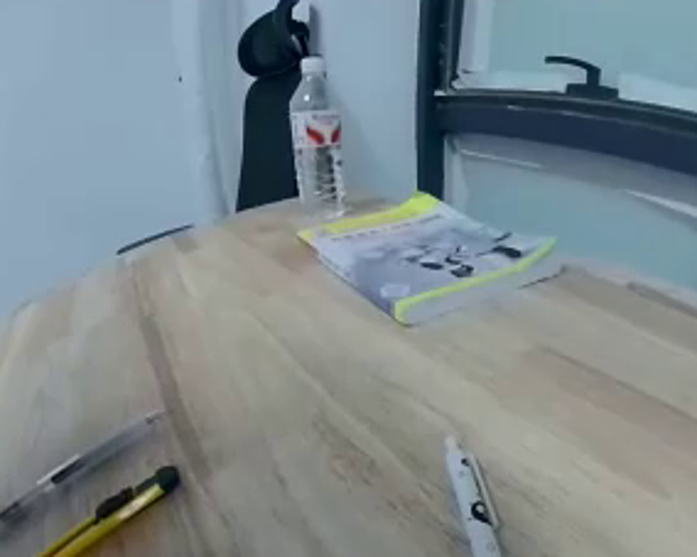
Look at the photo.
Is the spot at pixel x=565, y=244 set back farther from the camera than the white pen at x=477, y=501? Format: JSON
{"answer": true}
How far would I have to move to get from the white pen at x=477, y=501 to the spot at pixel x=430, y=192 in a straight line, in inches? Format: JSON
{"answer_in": 42.5}
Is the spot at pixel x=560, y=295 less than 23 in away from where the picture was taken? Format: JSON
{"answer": true}
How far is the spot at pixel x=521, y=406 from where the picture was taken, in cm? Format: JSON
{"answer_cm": 18.4}
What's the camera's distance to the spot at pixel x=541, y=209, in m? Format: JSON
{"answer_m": 0.857}
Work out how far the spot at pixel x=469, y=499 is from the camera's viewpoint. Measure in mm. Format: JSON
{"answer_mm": 130}
